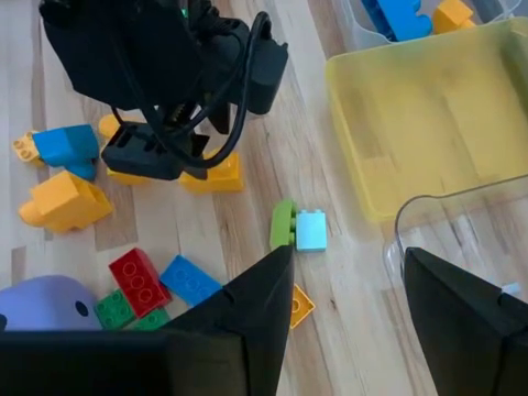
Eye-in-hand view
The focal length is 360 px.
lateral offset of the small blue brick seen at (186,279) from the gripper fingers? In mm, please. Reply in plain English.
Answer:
The left/right gap between the gripper fingers and the small blue brick seen at (186,279) measures 146 mm to the left.
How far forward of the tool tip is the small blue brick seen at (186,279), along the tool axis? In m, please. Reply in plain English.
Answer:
The remaining forward travel before the fingers are even with the small blue brick seen at (186,279) is 0.219 m.
